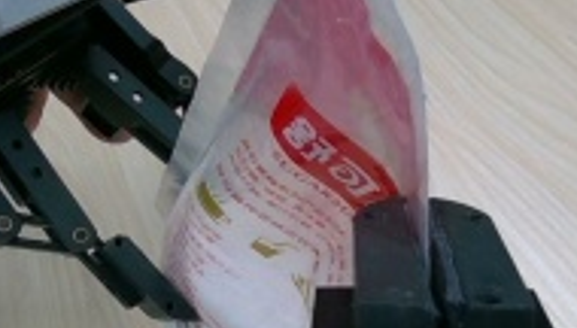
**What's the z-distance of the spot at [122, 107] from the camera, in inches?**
About 9 in.

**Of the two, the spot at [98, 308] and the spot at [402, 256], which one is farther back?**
The spot at [98, 308].

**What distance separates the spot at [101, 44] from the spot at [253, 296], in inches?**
About 4 in.

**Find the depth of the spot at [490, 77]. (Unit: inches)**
About 17 in.

